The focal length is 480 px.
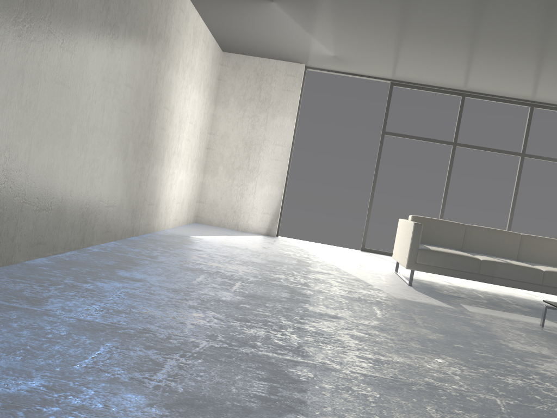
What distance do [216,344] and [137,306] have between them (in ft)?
1.88

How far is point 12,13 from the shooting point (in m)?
2.41

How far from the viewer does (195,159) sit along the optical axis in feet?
21.1

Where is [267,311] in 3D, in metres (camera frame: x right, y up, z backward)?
(-0.06, -0.57, -2.70)

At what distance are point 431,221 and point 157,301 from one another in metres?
3.39

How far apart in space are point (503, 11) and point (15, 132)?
389 cm

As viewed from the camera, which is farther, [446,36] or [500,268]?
[446,36]

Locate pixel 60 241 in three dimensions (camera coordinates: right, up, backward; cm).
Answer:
(-148, -22, -326)

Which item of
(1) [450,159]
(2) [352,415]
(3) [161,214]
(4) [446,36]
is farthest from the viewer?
(1) [450,159]

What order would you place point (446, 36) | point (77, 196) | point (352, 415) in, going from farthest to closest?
point (446, 36) > point (77, 196) > point (352, 415)

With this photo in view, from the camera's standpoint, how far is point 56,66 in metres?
2.87

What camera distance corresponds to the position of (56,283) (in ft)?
8.29

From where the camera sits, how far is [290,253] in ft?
17.6

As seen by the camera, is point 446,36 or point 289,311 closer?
point 289,311

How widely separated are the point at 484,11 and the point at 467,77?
6.82 ft

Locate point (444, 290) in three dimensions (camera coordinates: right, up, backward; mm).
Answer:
(1584, -775, -4599)

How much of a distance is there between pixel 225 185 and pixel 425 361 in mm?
5049

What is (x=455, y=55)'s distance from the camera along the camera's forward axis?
544 cm

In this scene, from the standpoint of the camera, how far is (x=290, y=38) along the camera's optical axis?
5.81 m

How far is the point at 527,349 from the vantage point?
2.84m

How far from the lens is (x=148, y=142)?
4.61m

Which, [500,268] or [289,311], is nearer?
[289,311]

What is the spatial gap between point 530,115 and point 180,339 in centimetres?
650
